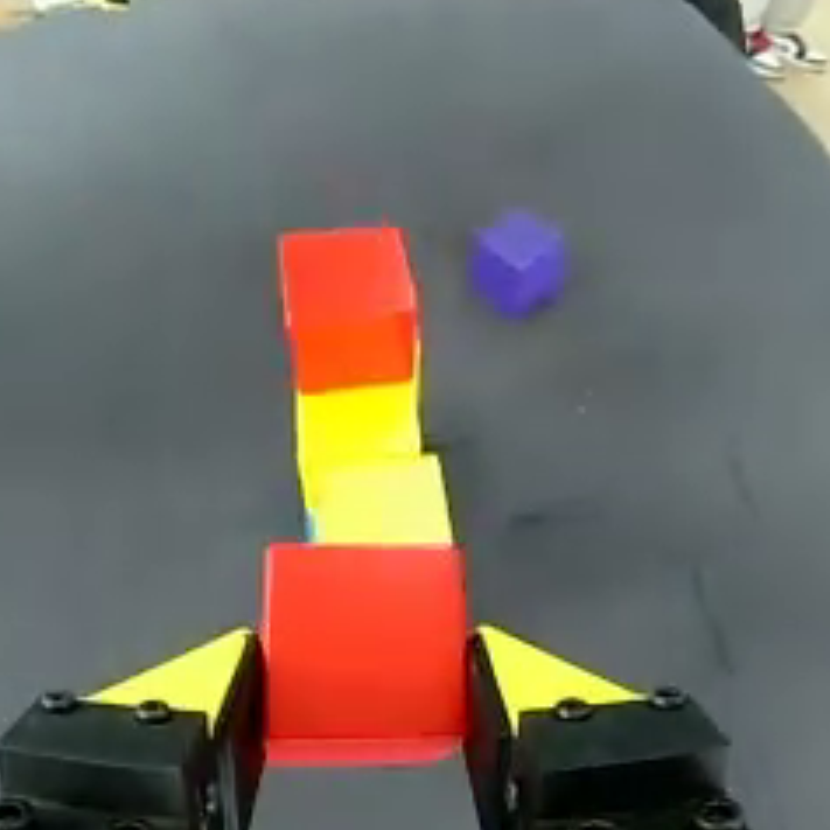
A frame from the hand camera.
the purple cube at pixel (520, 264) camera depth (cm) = 31
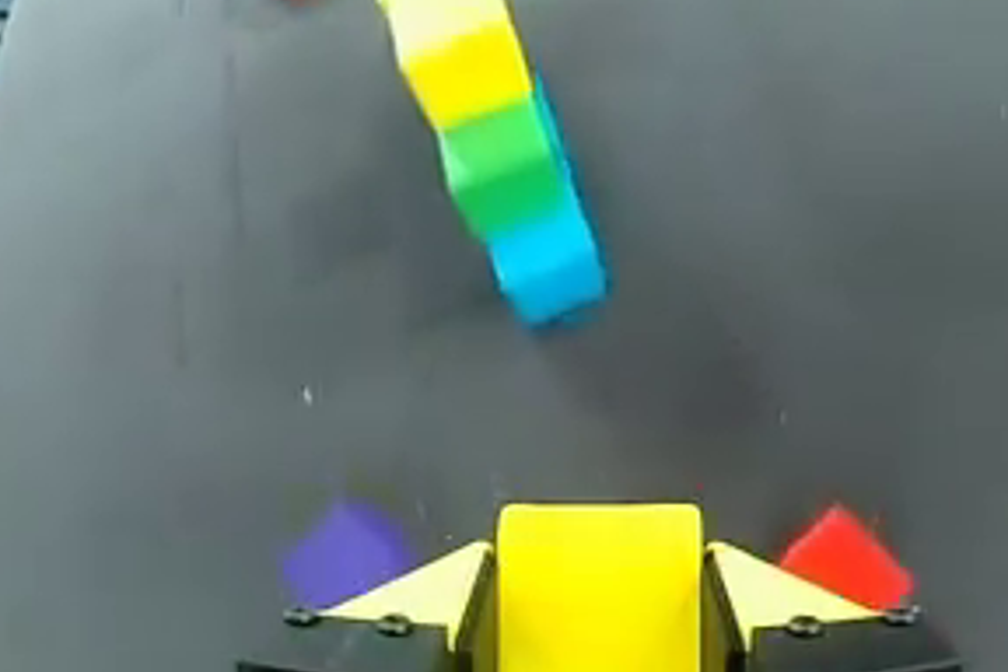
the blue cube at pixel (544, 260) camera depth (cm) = 22
